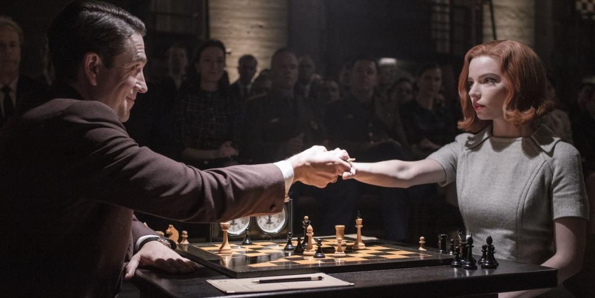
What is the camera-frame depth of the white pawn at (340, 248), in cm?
223.0
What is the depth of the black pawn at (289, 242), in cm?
231.8
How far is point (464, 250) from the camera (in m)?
2.045
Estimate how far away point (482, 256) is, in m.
2.041
